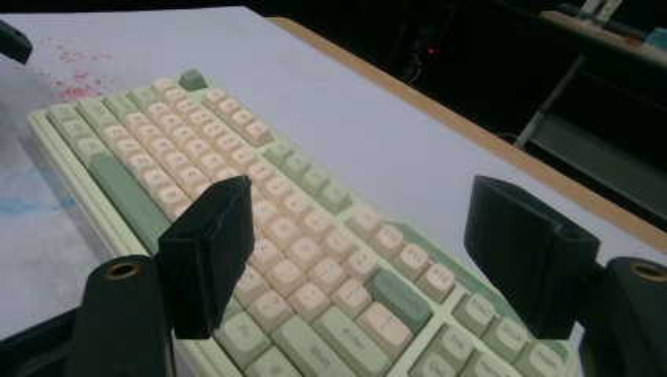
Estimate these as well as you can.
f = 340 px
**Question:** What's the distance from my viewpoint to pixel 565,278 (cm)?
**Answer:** Approximately 7.1 centimetres.

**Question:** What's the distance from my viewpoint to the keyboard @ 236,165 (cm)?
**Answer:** Approximately 24.1 centimetres.

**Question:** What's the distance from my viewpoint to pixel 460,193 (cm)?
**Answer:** Approximately 33.3 centimetres.

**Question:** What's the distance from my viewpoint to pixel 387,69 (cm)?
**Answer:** Approximately 177.9 centimetres.

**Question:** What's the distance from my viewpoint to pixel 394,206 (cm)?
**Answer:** Approximately 29.6 centimetres.

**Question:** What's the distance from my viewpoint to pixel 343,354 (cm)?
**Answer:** Approximately 16.3 centimetres.

